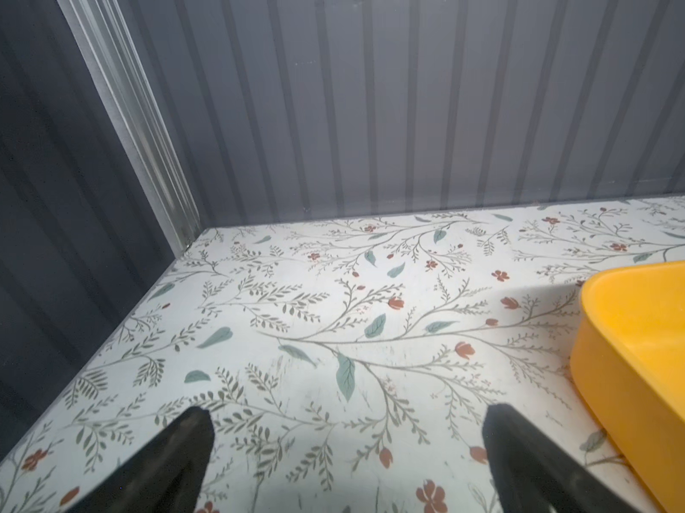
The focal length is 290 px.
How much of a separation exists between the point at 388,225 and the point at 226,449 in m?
0.305

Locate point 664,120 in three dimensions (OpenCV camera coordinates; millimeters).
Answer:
(438, -173, 388)

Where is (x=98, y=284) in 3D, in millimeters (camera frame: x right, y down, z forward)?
(-291, 31, 346)

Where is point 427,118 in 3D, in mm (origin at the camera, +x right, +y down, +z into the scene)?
(119, -180, 401)

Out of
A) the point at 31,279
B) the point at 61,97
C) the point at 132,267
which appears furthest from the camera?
the point at 132,267

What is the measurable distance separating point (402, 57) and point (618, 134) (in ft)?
1.055

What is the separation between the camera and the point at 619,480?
0.157 meters

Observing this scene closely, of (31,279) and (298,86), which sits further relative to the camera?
(298,86)

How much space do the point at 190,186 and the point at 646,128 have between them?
26.54 inches

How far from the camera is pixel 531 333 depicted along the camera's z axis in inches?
9.44

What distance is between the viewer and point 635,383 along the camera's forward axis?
141 millimetres

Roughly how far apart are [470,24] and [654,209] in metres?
0.324

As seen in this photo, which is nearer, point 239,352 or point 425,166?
point 239,352

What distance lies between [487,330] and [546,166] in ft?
1.035

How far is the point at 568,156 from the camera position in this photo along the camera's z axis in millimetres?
419

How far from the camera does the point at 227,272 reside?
1.163 ft

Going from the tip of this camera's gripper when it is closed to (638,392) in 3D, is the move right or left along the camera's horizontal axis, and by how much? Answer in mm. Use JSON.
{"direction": "right", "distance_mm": 145}

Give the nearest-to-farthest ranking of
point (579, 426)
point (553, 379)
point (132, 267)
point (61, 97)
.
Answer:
point (579, 426) < point (553, 379) < point (61, 97) < point (132, 267)

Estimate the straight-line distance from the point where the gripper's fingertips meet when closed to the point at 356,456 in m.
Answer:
0.108

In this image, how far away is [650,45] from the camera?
1.140ft

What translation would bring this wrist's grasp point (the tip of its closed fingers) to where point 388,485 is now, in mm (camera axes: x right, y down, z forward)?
(26, 74, 71)

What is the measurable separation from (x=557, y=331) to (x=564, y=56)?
0.332 meters

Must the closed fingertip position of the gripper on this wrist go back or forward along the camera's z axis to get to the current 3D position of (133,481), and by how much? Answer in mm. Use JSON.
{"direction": "back", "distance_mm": 31}

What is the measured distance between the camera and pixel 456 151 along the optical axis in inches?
16.63

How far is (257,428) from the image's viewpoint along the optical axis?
20.1 centimetres

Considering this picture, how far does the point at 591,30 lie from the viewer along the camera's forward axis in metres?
0.343

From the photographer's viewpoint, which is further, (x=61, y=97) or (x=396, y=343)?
(x=61, y=97)
